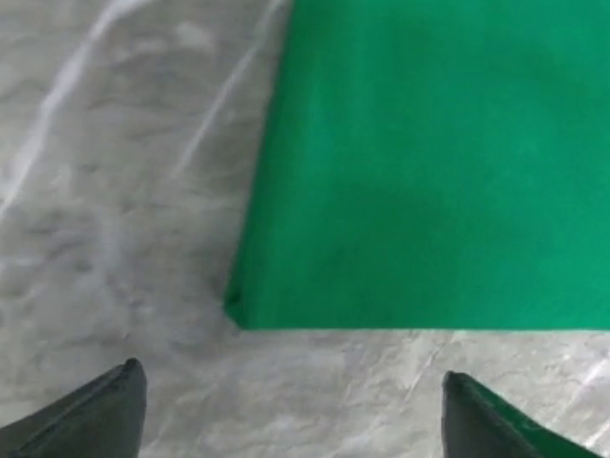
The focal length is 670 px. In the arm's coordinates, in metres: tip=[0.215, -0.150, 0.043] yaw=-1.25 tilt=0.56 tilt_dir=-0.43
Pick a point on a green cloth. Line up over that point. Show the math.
Green cloth: pixel (564, 108)
Going straight down, the gripper lands at: (250, 321)
Error right in the picture ~ 0.090 m
Error up in the picture ~ 0.048 m
Picture right, in the arm's axes = (cos(yaw), sin(yaw)) = (cos(-1.25), sin(-1.25)) = (0.315, -0.949)
Picture up, in the arm's axes = (-sin(yaw), cos(yaw)) = (0.949, 0.315)
Move = error right * picture right + error up * picture up = 0.090 * (0.315, -0.949) + 0.048 * (0.949, 0.315) = (0.074, -0.070) m
New position = tip + move = (0.215, -0.150) + (0.074, -0.070) = (0.289, -0.220) m
Distance to move = sqrt(0.074**2 + (-0.070)**2) = 0.102 m
Lined up before the move (within 0.02 m)? 0.102 >= 0.02, so no
